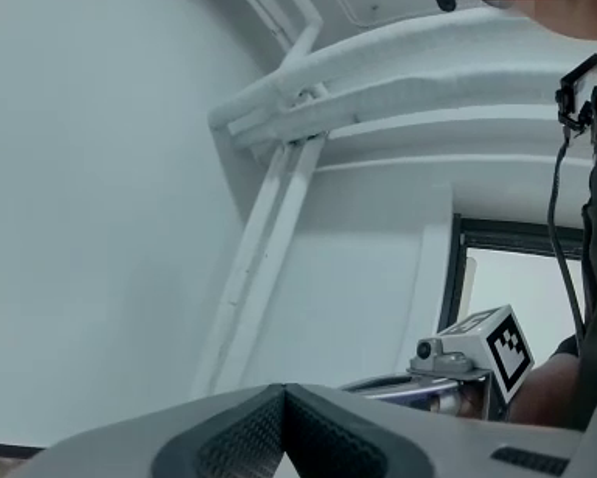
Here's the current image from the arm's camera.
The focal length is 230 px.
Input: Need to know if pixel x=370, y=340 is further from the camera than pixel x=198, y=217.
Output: no
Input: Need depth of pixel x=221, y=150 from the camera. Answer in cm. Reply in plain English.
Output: The distance from the camera to pixel x=221, y=150 is 139.2 centimetres.
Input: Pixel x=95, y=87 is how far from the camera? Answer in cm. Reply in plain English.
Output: The distance between the lens and pixel x=95, y=87 is 79.6 centimetres.
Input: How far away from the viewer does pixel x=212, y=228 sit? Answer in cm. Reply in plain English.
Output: From where the picture was taken, pixel x=212, y=228 is about 136.1 centimetres away.
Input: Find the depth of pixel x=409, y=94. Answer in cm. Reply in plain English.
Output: From the lens, pixel x=409, y=94 is about 84.0 centimetres away.
